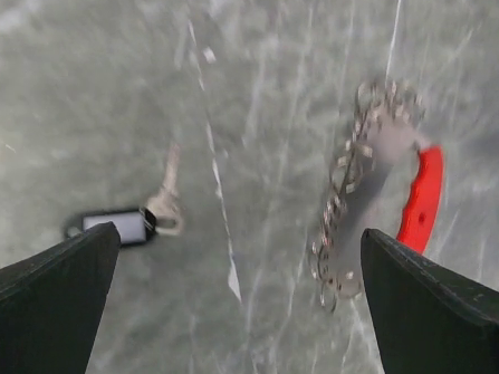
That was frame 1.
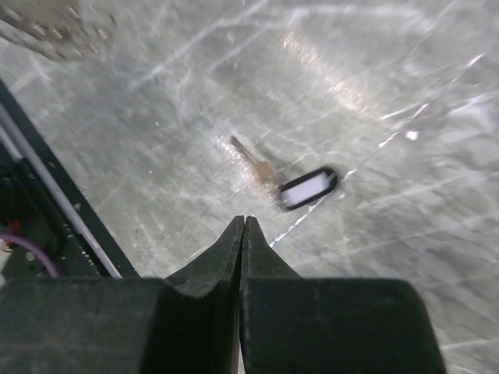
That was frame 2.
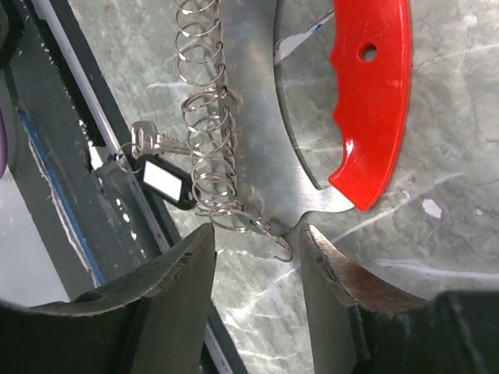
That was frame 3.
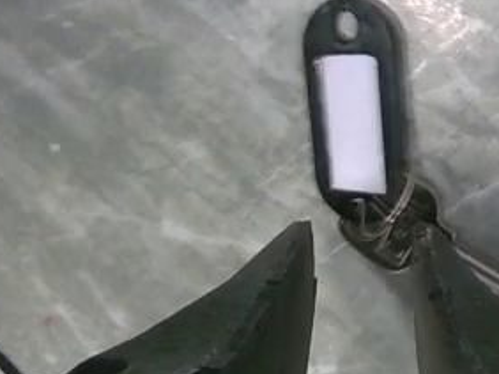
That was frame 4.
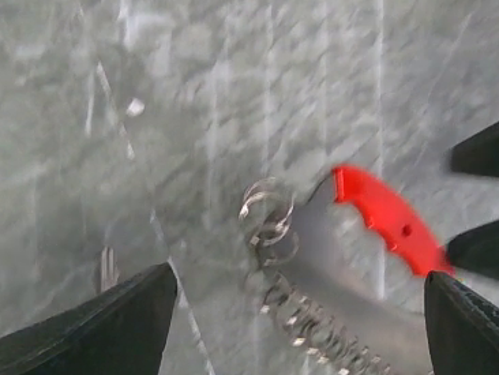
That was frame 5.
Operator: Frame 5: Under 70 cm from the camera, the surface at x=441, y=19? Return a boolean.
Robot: true
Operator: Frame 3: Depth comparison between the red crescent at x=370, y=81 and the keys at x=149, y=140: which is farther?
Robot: keys
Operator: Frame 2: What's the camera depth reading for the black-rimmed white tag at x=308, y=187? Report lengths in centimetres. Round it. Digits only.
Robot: 23
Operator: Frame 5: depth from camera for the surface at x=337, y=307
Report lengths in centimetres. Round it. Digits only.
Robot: 27
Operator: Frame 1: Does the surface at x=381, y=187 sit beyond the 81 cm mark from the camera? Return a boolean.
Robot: false
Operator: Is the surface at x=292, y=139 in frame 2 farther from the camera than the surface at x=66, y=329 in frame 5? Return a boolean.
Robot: true
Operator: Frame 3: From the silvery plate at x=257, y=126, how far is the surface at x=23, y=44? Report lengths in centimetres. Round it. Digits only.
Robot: 21
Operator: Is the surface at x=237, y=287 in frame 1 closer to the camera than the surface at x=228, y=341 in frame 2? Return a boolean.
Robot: false
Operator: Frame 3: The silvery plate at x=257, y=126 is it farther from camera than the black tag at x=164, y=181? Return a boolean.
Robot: false
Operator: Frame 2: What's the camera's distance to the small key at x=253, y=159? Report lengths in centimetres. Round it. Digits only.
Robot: 25
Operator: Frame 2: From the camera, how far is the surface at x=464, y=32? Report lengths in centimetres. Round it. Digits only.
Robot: 19
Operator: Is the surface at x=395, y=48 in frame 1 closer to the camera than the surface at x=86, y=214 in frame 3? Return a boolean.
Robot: false
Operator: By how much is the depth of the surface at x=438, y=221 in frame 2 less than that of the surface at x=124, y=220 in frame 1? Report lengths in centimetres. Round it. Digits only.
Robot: 4
